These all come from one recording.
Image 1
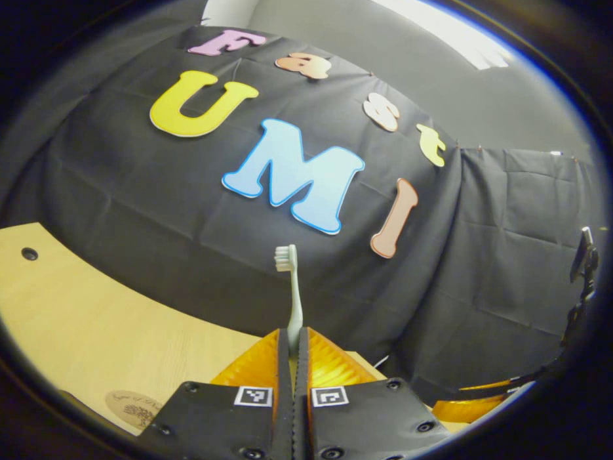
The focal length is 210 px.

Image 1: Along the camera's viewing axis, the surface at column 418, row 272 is 832 mm out.
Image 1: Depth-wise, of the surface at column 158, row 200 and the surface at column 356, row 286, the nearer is the surface at column 158, row 200.
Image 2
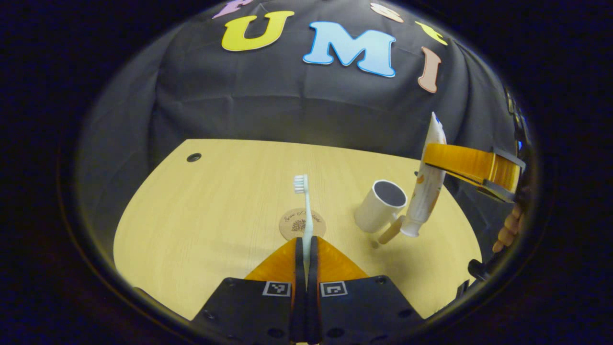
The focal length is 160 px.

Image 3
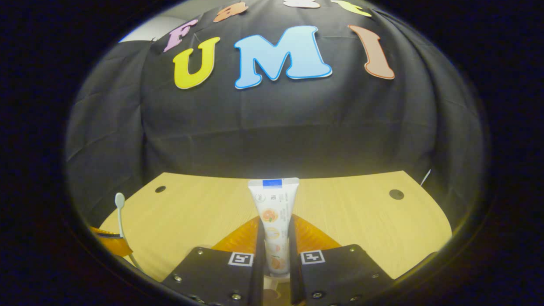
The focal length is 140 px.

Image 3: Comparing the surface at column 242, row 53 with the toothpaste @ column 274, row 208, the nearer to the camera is the toothpaste @ column 274, row 208.
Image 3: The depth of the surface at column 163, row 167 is 602 mm.
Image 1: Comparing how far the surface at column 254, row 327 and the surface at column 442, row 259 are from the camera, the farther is the surface at column 442, row 259.
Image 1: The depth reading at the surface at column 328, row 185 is 760 mm.
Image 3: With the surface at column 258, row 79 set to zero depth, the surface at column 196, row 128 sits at 119 mm.
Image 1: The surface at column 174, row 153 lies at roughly 541 mm from the camera.
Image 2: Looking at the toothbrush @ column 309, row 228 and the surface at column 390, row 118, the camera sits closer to the toothbrush @ column 309, row 228.
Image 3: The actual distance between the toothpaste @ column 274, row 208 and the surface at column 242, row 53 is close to 604 mm.
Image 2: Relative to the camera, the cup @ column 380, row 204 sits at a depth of 264 mm.
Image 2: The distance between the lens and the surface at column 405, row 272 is 224 mm.
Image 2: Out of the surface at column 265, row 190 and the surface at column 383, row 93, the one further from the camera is the surface at column 383, row 93.
